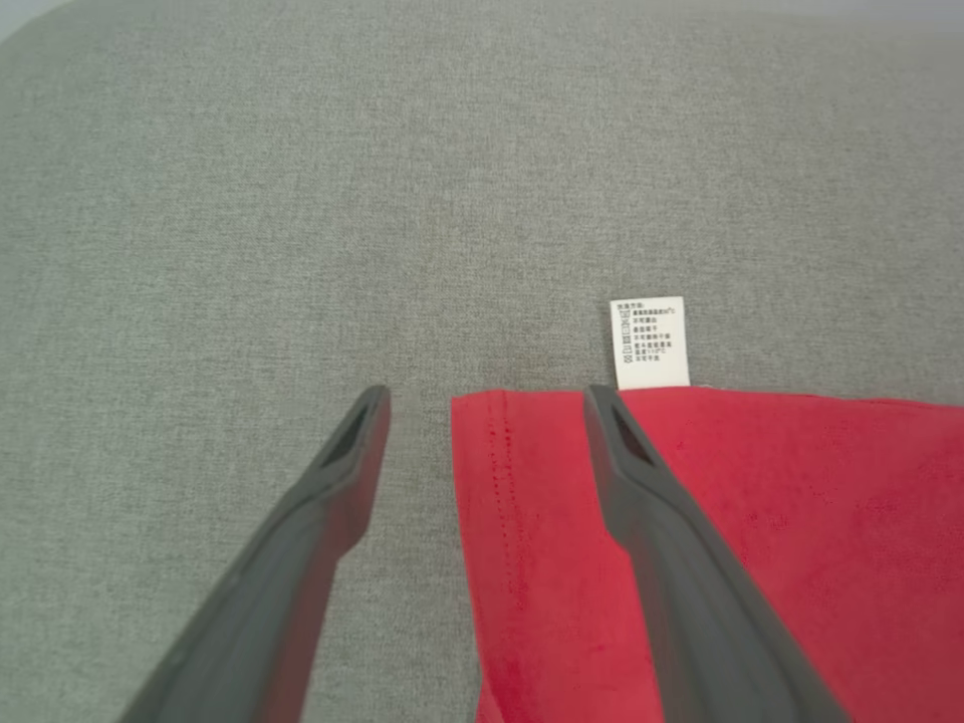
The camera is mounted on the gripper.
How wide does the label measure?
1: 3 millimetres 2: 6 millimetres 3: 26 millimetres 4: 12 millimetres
3
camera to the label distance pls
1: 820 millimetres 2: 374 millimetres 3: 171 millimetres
3
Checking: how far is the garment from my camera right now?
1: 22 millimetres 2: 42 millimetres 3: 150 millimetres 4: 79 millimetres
3
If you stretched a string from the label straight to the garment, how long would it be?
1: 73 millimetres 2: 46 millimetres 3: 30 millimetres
1
